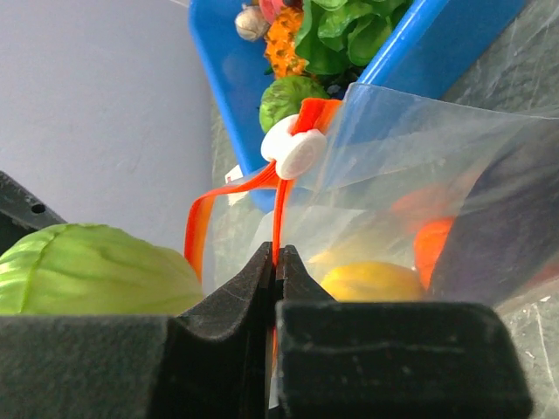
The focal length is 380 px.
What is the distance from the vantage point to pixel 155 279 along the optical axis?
0.553ft

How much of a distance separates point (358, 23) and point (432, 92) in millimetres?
101

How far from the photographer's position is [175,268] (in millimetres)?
180

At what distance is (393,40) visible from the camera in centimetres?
24.2

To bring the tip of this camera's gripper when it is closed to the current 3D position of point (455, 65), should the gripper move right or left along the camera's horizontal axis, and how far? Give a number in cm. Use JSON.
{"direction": "right", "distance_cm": 14.8}

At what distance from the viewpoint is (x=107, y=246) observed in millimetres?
165

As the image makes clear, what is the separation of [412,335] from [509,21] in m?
0.357

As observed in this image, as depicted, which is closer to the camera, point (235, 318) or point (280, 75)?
point (235, 318)

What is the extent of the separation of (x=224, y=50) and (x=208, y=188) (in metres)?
0.334

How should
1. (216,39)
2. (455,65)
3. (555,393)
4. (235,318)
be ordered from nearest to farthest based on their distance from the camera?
(235,318) → (555,393) → (455,65) → (216,39)

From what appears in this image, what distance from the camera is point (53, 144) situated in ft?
2.130

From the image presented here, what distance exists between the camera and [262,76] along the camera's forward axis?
1.690 ft

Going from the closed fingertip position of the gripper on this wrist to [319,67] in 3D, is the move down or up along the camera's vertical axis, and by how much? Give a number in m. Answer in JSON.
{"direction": "up", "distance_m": 0.146}

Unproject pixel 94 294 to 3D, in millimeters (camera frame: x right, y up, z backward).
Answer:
(-72, -33, -151)

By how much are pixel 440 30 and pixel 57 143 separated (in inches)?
24.70

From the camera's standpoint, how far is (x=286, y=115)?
363mm

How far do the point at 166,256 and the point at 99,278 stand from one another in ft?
0.110

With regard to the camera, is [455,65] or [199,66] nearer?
[455,65]

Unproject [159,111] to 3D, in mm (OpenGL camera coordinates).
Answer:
(-239, 196, -762)

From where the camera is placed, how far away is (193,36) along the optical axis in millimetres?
537

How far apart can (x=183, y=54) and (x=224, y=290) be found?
32.00 inches

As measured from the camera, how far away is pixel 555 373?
0.884 feet

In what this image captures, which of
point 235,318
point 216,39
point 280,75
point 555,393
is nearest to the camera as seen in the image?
point 235,318

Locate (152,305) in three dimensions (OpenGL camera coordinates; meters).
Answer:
(-0.054, -0.041, -0.162)

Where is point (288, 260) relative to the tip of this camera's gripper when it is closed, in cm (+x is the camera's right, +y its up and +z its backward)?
(0.3, 0.1, 2.5)

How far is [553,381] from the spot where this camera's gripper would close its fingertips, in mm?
261

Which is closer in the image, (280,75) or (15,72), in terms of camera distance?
(280,75)
